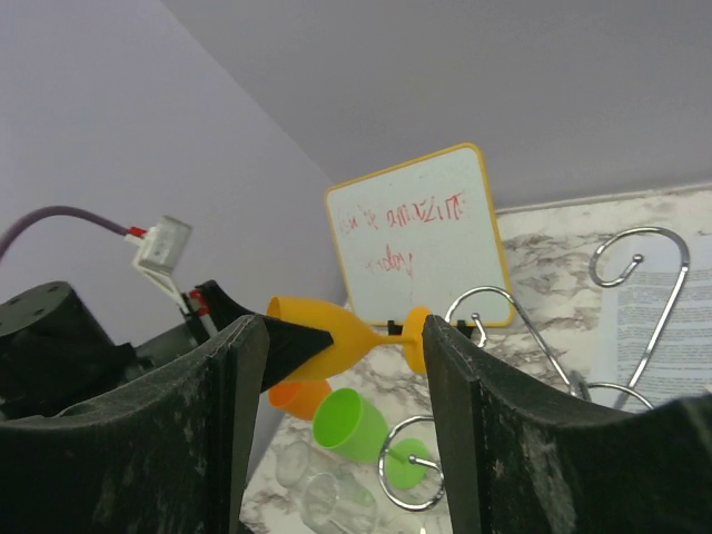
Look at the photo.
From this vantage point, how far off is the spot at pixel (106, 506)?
Roughly 60 mm.
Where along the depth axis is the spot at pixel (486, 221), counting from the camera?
Roughly 636 mm.
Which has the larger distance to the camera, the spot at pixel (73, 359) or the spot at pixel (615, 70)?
The spot at pixel (615, 70).
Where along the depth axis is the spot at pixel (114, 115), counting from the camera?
Roughly 734 mm.
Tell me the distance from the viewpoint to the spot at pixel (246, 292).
Roughly 892 mm.
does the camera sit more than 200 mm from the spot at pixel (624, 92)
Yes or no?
Yes.
